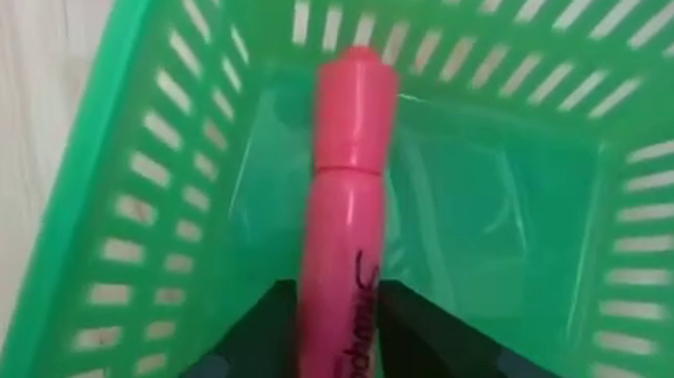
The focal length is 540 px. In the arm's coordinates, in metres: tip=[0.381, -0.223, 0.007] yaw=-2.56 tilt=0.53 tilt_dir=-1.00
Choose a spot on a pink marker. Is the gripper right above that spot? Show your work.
Pink marker: at (351, 238)
Going straight down, the gripper lands at: (336, 296)
Gap right in the picture ≈ 0.001 m
Gap up in the picture ≈ 0.010 m
Picture right, in the arm's axes = (cos(yaw), sin(yaw)) = (cos(-2.56), sin(-2.56)) = (-0.836, -0.549)
Picture up, in the arm's axes = (-sin(yaw), cos(yaw)) = (0.549, -0.836)
Move = gap right * picture right + gap up * picture up = 0.001 * (-0.836, -0.549) + 0.010 * (0.549, -0.836) = (0.005, -0.009) m
Goal = tip + move = (0.381, -0.223) + (0.005, -0.009) = (0.386, -0.232) m
Length of the move = sqrt(0.005^2 + (-0.009)^2) = 0.010 m
Lined up (within 0.02 m)? 0.010 < 0.02, so yes
